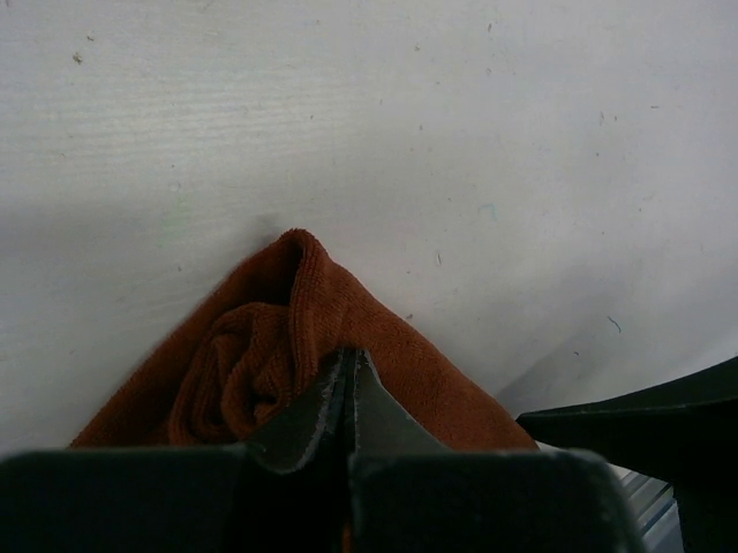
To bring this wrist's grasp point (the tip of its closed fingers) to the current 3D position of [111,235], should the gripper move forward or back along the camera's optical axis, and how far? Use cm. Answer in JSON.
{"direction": "back", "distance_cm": 1.9}

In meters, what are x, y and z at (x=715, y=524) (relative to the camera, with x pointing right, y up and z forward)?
(0.139, -0.100, 0.182)

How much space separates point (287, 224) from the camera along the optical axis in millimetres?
159

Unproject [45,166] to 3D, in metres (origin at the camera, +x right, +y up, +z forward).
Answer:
(-0.088, 0.030, 0.118)

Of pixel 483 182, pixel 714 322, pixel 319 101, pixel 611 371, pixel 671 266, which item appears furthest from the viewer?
pixel 714 322

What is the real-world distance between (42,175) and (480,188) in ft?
0.547

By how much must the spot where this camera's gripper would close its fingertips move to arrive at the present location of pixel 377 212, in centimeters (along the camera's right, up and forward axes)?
(0.9, 5.1, 3.2)

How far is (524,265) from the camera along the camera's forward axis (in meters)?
0.237

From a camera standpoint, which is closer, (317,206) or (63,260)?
(63,260)

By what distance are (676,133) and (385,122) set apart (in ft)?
0.821

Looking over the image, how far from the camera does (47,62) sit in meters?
0.116

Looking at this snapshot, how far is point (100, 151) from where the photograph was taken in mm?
125

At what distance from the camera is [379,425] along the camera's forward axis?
0.276 feet

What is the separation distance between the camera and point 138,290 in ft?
0.445

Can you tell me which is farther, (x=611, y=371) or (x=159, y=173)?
(x=611, y=371)

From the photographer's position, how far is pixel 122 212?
0.130 m

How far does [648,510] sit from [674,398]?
0.868 feet

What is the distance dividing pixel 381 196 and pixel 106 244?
3.85 inches

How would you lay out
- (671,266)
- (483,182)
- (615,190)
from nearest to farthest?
(483,182) → (615,190) → (671,266)

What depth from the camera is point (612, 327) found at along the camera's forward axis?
11.87 inches

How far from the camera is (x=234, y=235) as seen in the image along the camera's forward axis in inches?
5.89

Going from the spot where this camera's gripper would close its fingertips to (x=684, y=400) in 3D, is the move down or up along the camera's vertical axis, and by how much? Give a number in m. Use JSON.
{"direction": "down", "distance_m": 0.024}

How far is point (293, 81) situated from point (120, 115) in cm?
5.6

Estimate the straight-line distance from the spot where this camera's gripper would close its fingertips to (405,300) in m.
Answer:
0.054

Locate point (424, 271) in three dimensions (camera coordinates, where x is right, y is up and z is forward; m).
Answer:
(0.021, 0.004, 0.199)

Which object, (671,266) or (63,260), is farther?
(671,266)

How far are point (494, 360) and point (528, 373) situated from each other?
0.034m
